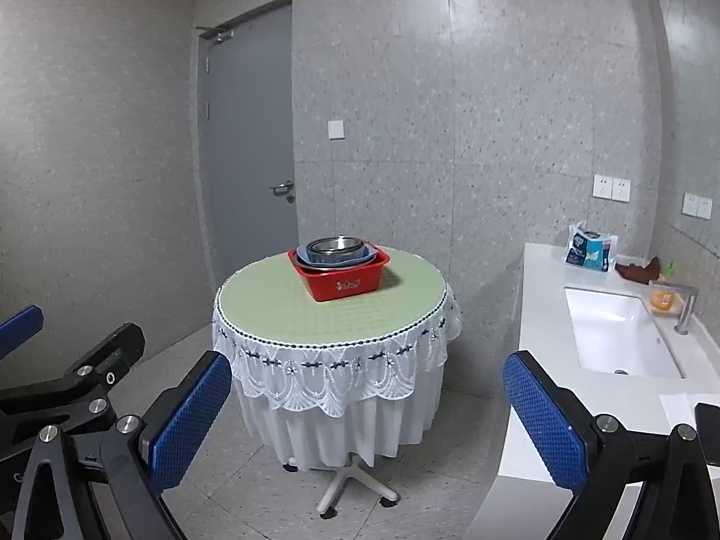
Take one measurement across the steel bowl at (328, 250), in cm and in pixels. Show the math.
True span ≈ 13.0 cm
Edges: (307, 253), (363, 245)
Span in the image = √((363 − 307)² + (253 − 245)²) = 57 px
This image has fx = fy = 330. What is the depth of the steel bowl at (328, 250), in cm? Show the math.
Distance from the camera = focal length × true span ÷ span in the image = 330 × 13.0 ÷ 57 = 75.3 cm
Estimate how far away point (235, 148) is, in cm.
200.8
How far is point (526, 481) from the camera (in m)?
0.340
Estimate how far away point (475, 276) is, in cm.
141.1
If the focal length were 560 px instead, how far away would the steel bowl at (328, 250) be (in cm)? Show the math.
Distance from the camera = focal length × true span ÷ span in the image = 560 × 13.0 ÷ 57 = 127.7 cm
